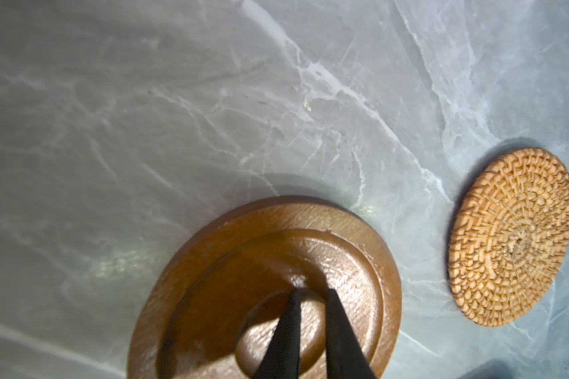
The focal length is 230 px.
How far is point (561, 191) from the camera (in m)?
0.146
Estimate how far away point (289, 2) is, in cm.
8.4
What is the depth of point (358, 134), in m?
0.100
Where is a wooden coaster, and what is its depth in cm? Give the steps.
Position in the image: (512, 227)
Opposite edges: (487, 326), (532, 148)
Apparent size = √((532 − 487)² + (326 − 148)²) = 184 px
True size ≈ 10.4 cm
Depth = focal length × true size ÷ apparent size = 230 × 10.4 ÷ 184 = 13.0 cm
